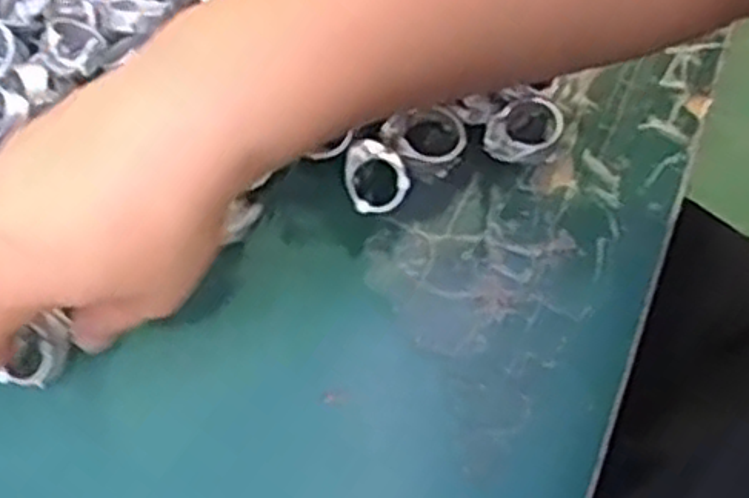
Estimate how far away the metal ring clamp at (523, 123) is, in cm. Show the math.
Endpoints: (484, 128), (563, 128)
Physical span ≈ 3.1 cm
Span in the image = 563 - 484 = 79 px
Focal length ≈ 930 px
Distance = focal length × physical span / span in the image = 930 × 3.1 / 79 = 36.5 cm
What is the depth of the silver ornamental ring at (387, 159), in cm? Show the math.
Endpoints: (377, 140), (377, 215)
Physical span ≈ 2.9 cm
Span in the image = 215 - 140 = 75 px
Distance = focal length × physical span / span in the image = 930 × 2.9 / 75 = 36.0 cm
